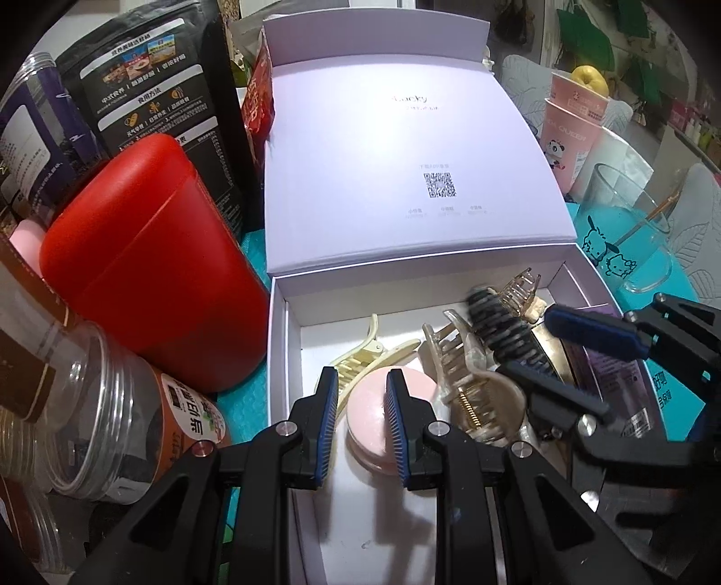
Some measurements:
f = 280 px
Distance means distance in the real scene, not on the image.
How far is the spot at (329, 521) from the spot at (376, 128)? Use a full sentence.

The actual distance between the spot at (329, 521) and the spot at (376, 128) is close to 252 mm.

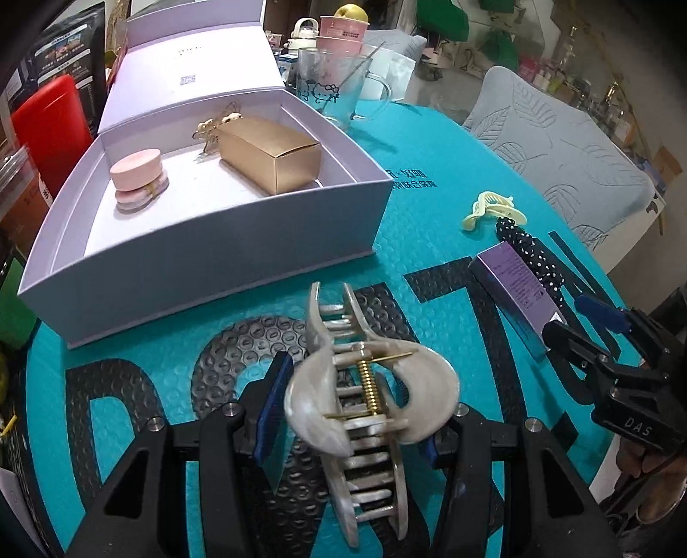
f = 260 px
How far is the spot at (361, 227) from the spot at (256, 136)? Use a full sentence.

The actual distance between the spot at (361, 227) and the spot at (256, 136) is close to 120 mm.

